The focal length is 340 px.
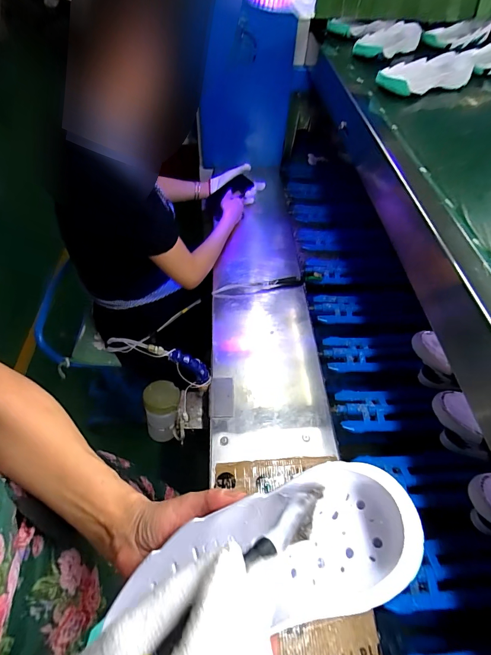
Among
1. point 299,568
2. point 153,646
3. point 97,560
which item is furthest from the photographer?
point 97,560

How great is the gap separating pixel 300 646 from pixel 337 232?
1.01 m

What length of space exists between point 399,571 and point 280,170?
1303 mm

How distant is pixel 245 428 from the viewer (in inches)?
25.82

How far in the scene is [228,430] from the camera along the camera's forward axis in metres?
0.66

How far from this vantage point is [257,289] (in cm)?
87.6

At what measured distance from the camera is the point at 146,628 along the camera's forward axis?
16.8 cm

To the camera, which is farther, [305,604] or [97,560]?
[97,560]

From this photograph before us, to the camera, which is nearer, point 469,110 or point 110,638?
point 110,638

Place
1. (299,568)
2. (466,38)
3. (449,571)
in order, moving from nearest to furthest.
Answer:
(299,568), (449,571), (466,38)

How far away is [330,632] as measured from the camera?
1.581 feet

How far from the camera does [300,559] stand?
0.23m

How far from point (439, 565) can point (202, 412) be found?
0.49 m

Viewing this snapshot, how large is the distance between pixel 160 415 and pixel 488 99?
4.722 feet

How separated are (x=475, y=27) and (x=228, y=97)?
2.360ft

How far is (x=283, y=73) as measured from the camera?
101.3cm

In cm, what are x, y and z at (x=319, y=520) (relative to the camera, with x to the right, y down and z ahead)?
(5.1, 13.4, 23.9)

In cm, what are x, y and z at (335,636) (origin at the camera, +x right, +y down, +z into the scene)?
(12.5, 42.9, 47.9)

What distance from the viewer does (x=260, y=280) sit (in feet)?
2.90

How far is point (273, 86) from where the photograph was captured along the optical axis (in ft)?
3.51

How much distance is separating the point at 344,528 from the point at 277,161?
1.26 meters

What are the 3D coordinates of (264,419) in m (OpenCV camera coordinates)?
(0.036, 0.180, 0.672)
